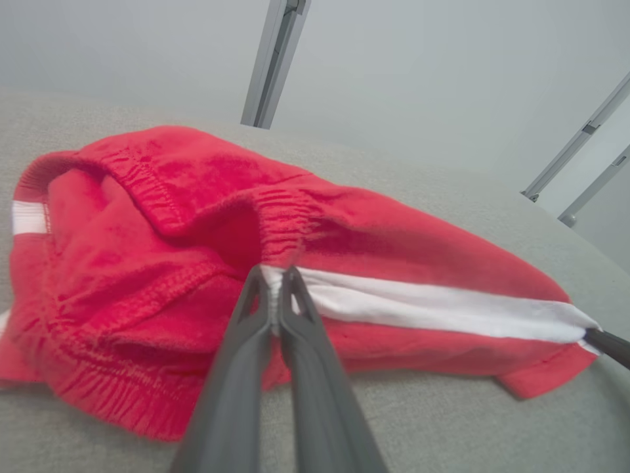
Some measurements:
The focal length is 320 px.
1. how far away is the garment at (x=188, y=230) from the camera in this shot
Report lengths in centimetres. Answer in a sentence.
Along the camera's viewing axis, the garment at (x=188, y=230) is 13.5 cm out.
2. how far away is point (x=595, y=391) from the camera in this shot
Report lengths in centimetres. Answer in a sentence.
Along the camera's viewing axis, point (x=595, y=391) is 24.0 cm out.
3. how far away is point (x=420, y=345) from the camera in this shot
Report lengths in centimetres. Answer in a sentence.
Along the camera's viewing axis, point (x=420, y=345) is 15.6 cm out.
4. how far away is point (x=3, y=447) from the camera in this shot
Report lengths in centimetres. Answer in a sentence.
Along the camera's viewing axis, point (x=3, y=447) is 8.9 cm out.
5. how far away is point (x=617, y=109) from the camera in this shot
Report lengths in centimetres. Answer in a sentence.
Along the camera's viewing axis, point (x=617, y=109) is 101.8 cm out.
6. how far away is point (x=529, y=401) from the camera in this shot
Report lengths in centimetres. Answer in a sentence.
Along the camera's viewing axis, point (x=529, y=401) is 20.6 cm out.
